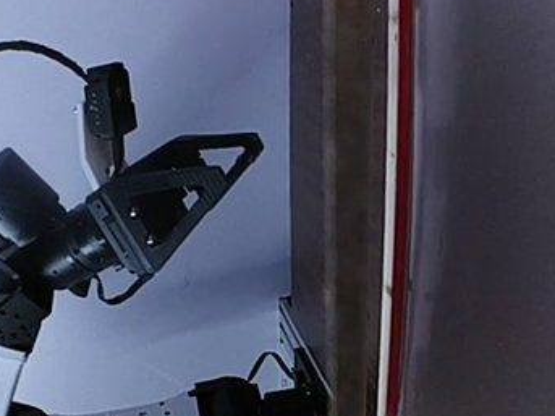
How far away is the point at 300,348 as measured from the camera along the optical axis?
0.710m

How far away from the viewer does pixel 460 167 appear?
0.980ft

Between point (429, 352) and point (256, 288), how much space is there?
461 mm

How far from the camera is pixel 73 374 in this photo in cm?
76.8

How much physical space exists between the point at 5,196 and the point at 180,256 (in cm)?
38.1

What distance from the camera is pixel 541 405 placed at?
9.15 inches

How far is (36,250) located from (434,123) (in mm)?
314

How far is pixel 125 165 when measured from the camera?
398mm

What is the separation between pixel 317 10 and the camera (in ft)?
1.779

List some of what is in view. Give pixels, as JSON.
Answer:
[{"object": "board", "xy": [351, 251]}]

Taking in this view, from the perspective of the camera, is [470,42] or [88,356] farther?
[88,356]

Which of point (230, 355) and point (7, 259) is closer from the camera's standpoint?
point (7, 259)

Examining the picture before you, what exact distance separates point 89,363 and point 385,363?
0.538 metres

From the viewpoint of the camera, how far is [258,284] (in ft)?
2.590

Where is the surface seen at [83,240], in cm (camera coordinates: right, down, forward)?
(-15.0, 2.4, 40.5)

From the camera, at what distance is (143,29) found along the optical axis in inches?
26.13

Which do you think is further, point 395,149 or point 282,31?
point 282,31

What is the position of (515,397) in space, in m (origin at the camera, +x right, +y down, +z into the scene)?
(0.122, 0.099, 0.255)
